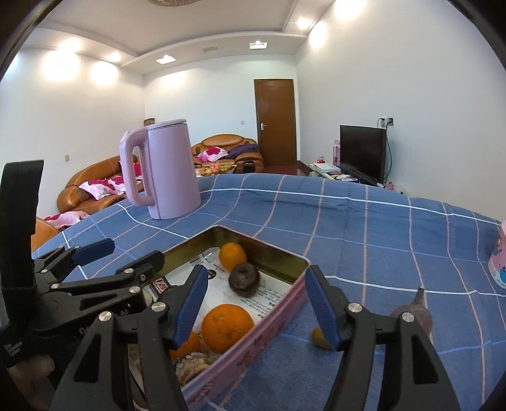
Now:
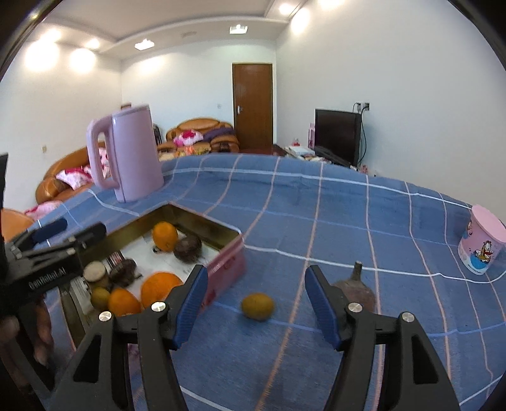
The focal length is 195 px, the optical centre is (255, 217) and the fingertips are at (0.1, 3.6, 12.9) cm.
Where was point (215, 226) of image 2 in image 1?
[277, 253]
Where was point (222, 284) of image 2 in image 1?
[290, 315]
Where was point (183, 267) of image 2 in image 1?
[240, 296]
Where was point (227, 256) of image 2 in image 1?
[299, 286]
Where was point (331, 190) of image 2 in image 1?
[377, 213]
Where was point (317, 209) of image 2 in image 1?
[365, 233]
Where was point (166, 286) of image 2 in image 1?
[235, 321]
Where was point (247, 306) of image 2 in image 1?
[317, 336]
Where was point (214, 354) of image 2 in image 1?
[288, 386]
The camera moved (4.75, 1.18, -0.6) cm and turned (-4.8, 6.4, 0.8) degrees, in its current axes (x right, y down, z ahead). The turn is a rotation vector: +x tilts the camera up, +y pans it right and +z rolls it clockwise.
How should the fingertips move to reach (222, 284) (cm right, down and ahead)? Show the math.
In image 1: (290, 315)
Lens distortion: too large to triangulate
Depth ≈ 18.0 cm
Right of the camera ≈ -3.2 cm
Down from the camera ≈ 6.5 cm
Offset = (right, down, depth) − fingertips = (-3.2, 6.5, 18.0) − (0.1, 3.6, 12.9) = (-3.3, 2.9, 5.1) cm
Between the fingers? no
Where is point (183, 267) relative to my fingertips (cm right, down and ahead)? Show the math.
In image 1: (240, 296)
Lens distortion: too large to triangulate
Depth ≈ 21.6 cm
Right of the camera ≈ -8.6 cm
Down from the camera ≈ 5.9 cm
Offset = (right, down, depth) − fingertips = (-8.6, 5.9, 21.6) − (0.1, 3.6, 12.9) = (-8.7, 2.3, 8.7) cm
Between the fingers? no
